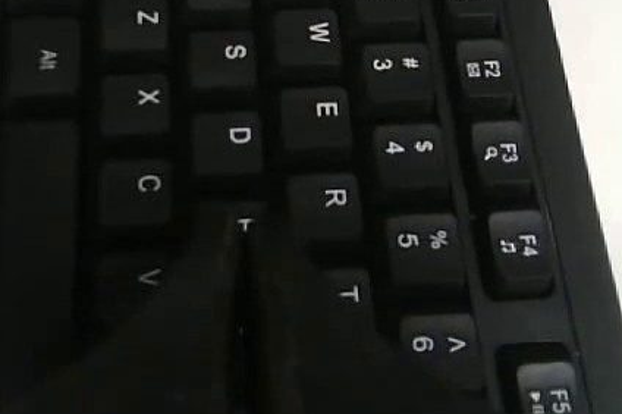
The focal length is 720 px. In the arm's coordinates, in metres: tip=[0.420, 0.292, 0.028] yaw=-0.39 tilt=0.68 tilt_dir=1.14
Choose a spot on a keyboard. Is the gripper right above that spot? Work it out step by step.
Keyboard: pixel (235, 49)
Where the gripper would land: (235, 309)
Error right in the image: about -0.001 m
Error up in the image: about 0.055 m
Image right, in the arm's axes = (cos(yaw), sin(yaw)) = (cos(-0.39), sin(-0.39)) = (0.925, -0.380)
Image up, in the arm's axes = (-sin(yaw), cos(yaw)) = (0.380, 0.925)
Move = error right * image right + error up * image up = -0.001 * (0.925, -0.380) + 0.055 * (0.380, 0.925) = (0.020, 0.051) m
Goal = tip + move = (0.420, 0.292) + (0.020, 0.051) = (0.440, 0.343) m
Length of the move = sqrt(0.020^2 + 0.051^2) = 0.055 m
Lined up (within 0.02 m)? 0.055 >= 0.02, so no
